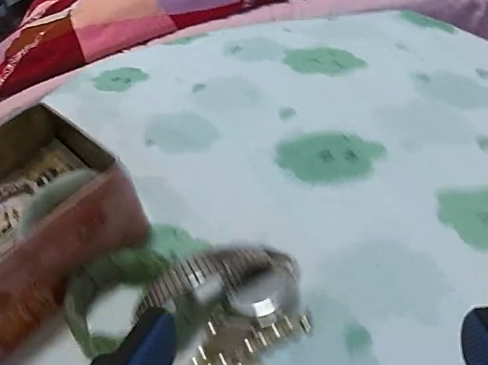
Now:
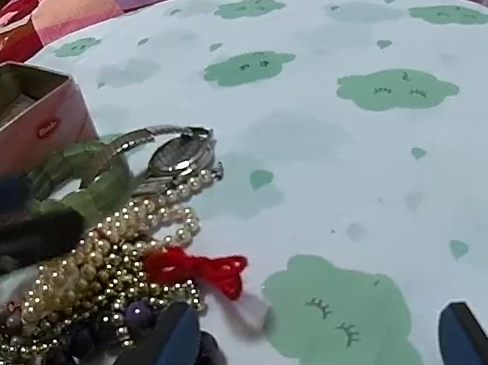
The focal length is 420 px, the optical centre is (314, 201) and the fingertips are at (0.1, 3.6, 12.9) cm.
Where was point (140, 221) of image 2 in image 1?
out of view
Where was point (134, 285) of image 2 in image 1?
out of view
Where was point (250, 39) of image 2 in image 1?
[328, 110]
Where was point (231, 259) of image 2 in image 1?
out of view
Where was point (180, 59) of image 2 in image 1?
[245, 126]
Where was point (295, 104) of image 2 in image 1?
[389, 227]
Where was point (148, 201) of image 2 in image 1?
[224, 357]
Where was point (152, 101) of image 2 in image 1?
[214, 187]
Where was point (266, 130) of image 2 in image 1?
[358, 263]
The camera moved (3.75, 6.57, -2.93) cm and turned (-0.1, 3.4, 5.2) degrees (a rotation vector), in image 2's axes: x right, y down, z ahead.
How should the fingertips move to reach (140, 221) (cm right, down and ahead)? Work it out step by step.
Same point in image 1: out of view, so can't triangulate
Depth ≈ 17.4 cm
Right of the camera ≈ -7.7 cm
Down from the camera ≈ 0.9 cm
From the fingertips = (right, down, depth) − fingertips = (-7.7, 0.9, 17.4) − (0.1, 3.6, 12.9) = (-7.8, -2.7, 4.5) cm
Is that point where the fingertips would close? no
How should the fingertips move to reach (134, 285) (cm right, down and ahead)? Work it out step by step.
Same point in image 1: out of view, so can't triangulate
Depth ≈ 15.0 cm
Right of the camera ≈ -7.0 cm
Down from the camera ≈ 3.3 cm
From the fingertips = (right, down, depth) − fingertips = (-7.0, 3.3, 15.0) − (0.1, 3.6, 12.9) = (-7.1, -0.3, 2.1) cm
Is that point where the fingertips would close? no
